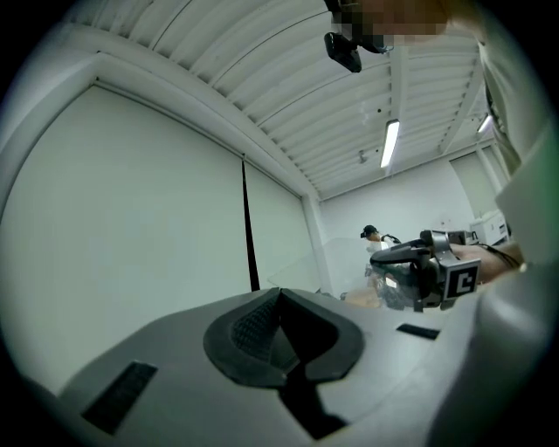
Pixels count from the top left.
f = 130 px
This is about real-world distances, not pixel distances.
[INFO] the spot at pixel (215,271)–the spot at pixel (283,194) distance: 5.8 ft
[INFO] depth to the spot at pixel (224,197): 3.9 ft
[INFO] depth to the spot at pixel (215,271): 2.9 ft
